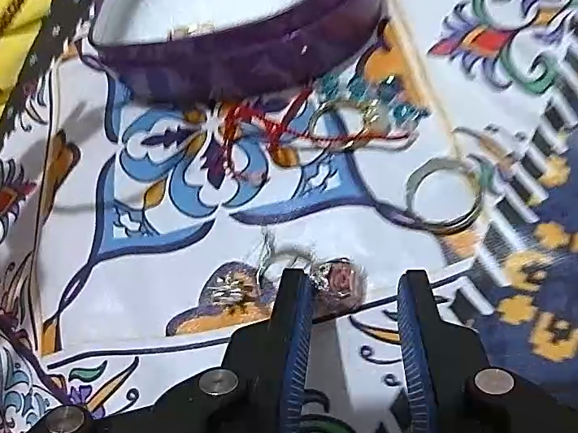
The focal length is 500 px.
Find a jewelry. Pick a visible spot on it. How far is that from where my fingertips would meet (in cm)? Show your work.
Where the fingertips would meet: at (351, 301), depth ≈ 12.9 cm
Jewelry: at (432, 166), depth ≈ 14.4 cm
Ahead = object depth - fingertip depth = 14.4 - 12.9 = 1.5 cm
Right of the fingertips ≈ 2.4 cm
Down from the fingertips ≈ -3.6 cm
Straight-line distance = √(ahead² + right² + down²) = √(1.5² + 2.4² + (-3.6)²) = 4.6 cm
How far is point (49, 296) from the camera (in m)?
0.14
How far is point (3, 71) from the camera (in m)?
0.35
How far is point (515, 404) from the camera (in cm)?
6.9
